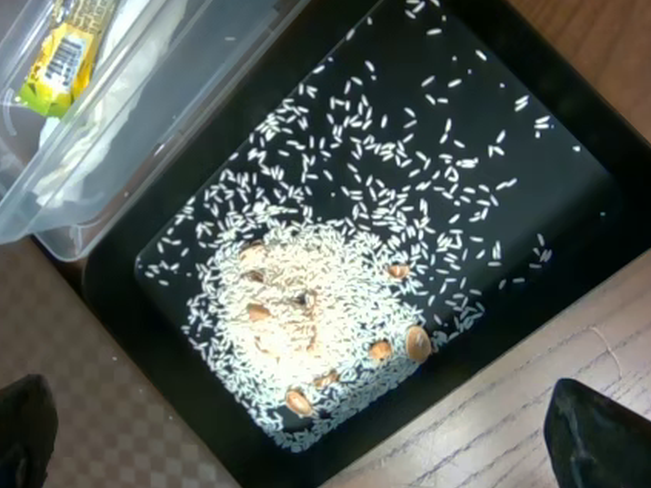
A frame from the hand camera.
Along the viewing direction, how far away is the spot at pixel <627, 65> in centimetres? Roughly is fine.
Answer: 25cm
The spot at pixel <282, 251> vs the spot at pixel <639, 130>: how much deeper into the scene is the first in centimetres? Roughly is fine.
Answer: 5cm
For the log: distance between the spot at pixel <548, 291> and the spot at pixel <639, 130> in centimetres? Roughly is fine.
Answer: 9cm
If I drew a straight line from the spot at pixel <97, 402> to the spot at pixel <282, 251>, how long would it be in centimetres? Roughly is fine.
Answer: 18cm
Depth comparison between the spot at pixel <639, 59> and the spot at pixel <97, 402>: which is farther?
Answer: The spot at pixel <97, 402>
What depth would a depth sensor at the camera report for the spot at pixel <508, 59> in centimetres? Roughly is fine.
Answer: 26cm
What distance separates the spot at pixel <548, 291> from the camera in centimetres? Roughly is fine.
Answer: 26cm
